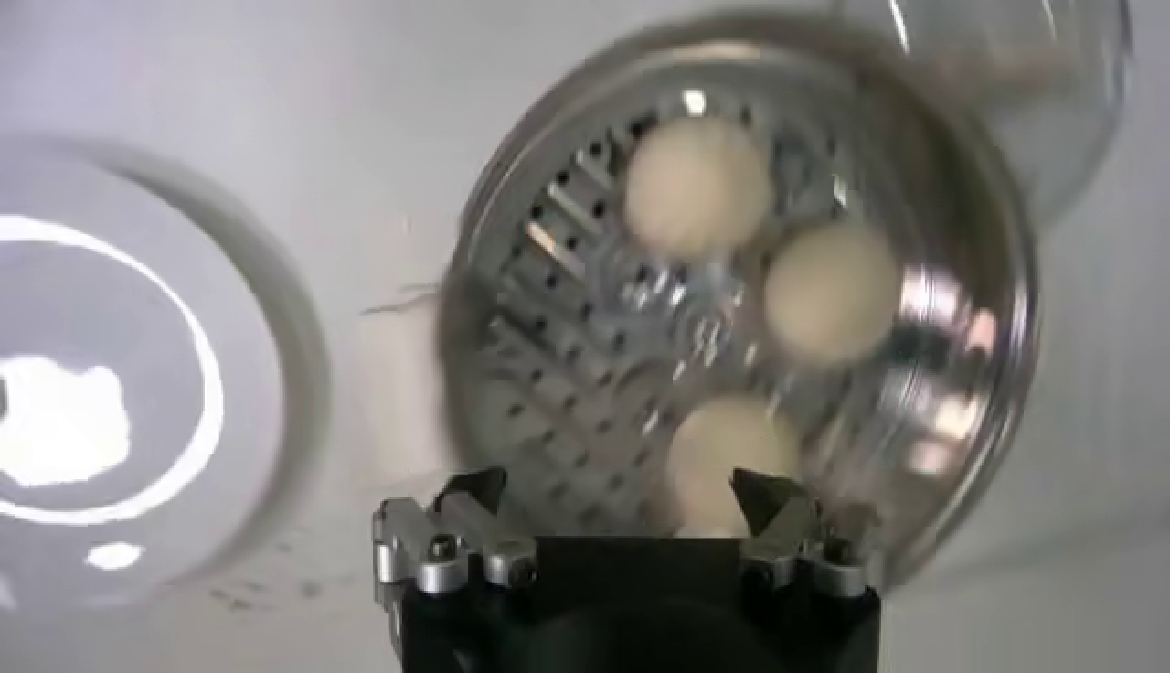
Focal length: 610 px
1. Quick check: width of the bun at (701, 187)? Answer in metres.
0.075 metres.
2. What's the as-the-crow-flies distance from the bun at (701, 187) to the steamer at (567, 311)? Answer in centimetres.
9.8 centimetres.
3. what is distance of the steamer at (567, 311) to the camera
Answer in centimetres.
33.7 centimetres.
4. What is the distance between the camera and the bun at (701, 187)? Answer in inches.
11.6 inches.
